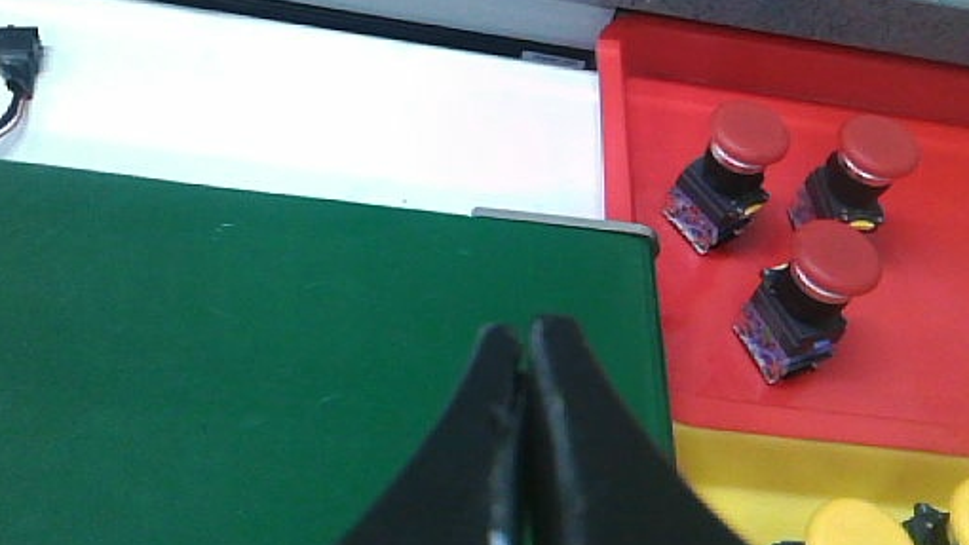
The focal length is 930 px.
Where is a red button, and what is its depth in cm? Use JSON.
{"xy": [749, 131], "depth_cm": 43.0}
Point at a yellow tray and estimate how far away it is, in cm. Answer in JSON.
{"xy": [762, 483], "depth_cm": 39.1}
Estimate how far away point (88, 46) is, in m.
0.49
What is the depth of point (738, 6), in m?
0.51
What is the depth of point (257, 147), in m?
0.47
